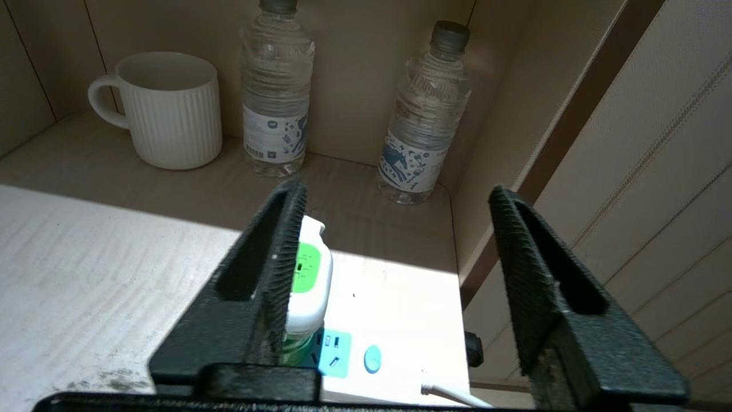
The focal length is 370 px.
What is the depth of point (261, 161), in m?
0.398
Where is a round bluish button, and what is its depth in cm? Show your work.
Pixel: (372, 359)
Opposite edges: (372, 344), (372, 373)
Size in pixels = 373 - 344 = 29 px
True size ~ 2.0 cm
Depth = focal length * true size / size in pixels = 370 * 2.0 / 29 = 25.5 cm
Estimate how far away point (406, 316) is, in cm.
30.7
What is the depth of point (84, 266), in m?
0.303
